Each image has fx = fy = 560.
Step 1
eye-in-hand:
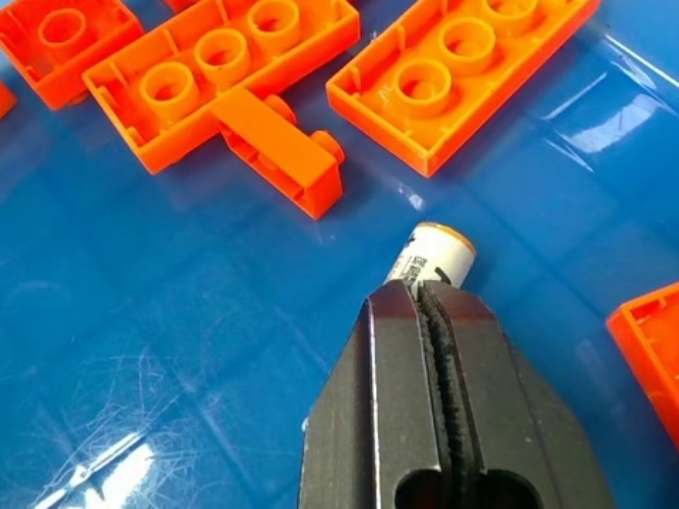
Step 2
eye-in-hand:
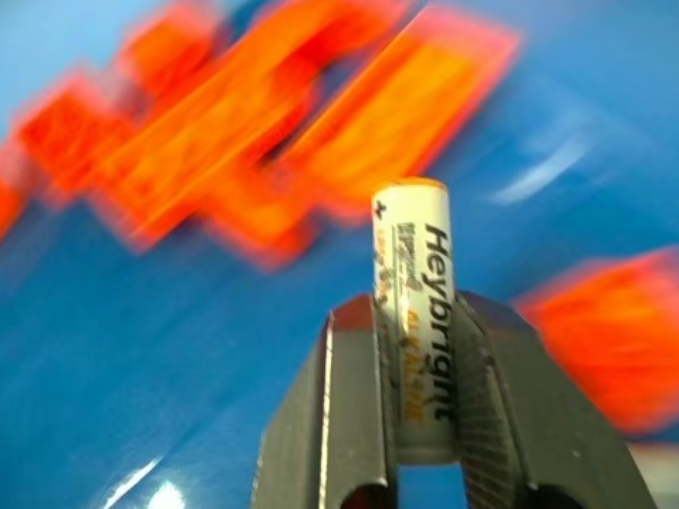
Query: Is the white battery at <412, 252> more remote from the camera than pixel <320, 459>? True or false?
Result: true
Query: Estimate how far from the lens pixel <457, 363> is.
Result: 86 millimeters
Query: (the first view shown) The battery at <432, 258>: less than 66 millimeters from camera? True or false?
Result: false
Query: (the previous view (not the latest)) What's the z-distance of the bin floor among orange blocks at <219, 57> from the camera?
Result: 144 millimeters
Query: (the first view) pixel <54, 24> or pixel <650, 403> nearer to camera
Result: pixel <650, 403>
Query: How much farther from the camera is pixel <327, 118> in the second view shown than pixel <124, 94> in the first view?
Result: 21 millimeters
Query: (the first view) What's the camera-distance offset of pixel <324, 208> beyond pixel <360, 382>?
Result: 62 millimeters
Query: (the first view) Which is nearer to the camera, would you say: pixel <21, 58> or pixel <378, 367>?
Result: pixel <378, 367>
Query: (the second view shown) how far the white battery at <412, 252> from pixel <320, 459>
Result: 43 millimeters
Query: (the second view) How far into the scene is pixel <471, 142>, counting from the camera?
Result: 161 millimeters
